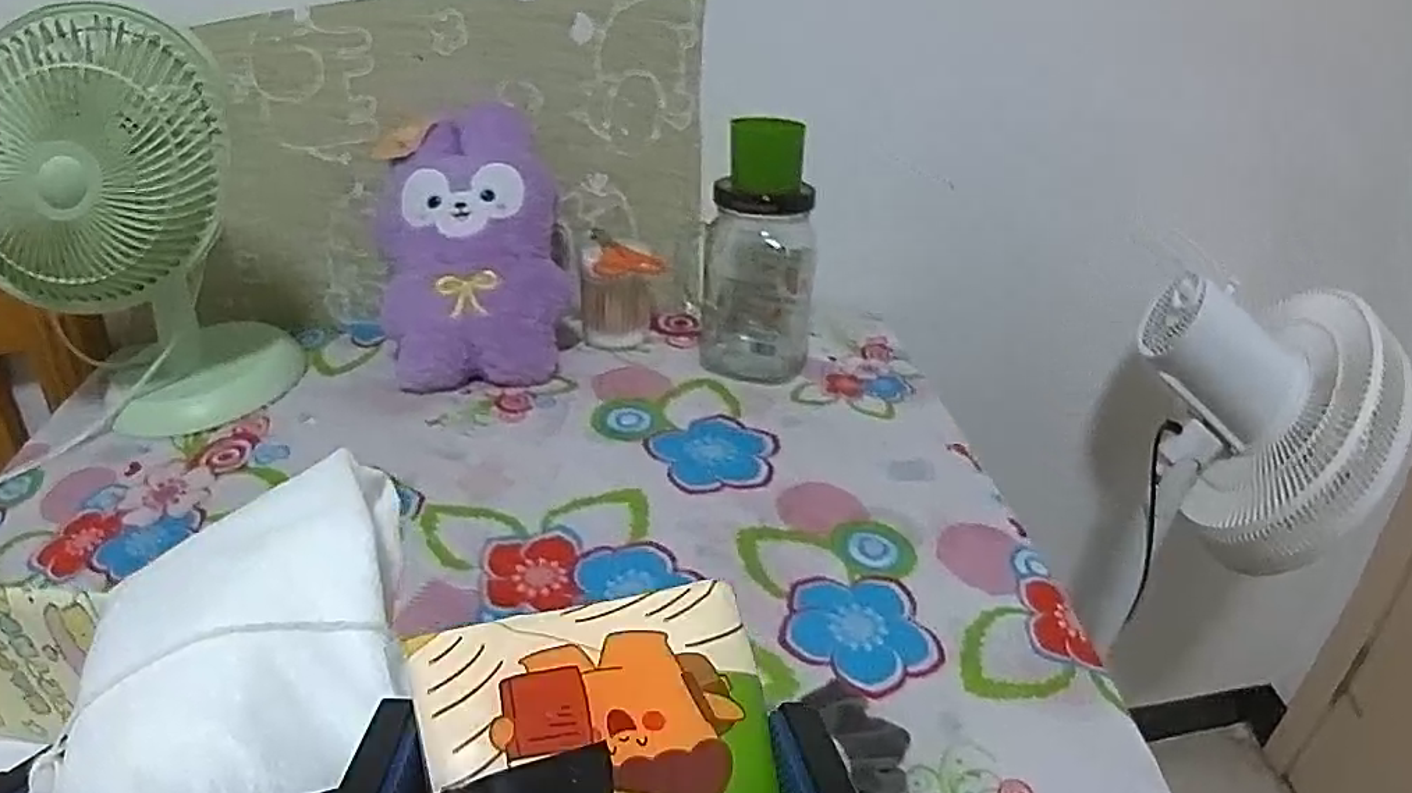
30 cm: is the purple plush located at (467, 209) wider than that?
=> Nope.
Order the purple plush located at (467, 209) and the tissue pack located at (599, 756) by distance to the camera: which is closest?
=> The tissue pack.
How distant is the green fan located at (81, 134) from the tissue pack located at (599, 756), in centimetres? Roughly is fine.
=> 51 cm.
